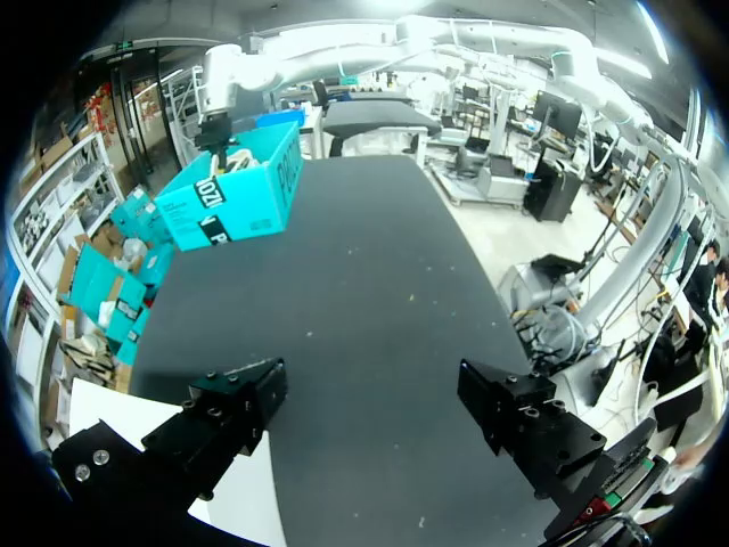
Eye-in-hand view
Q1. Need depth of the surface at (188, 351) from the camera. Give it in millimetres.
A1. 301

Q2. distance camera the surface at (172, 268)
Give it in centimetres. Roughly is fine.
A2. 42

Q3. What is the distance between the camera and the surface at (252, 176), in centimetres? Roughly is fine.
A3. 37

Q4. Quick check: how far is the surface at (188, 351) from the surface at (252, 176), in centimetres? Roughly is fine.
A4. 33

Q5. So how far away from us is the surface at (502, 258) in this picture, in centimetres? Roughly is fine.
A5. 150

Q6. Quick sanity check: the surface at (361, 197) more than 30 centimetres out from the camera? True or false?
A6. True

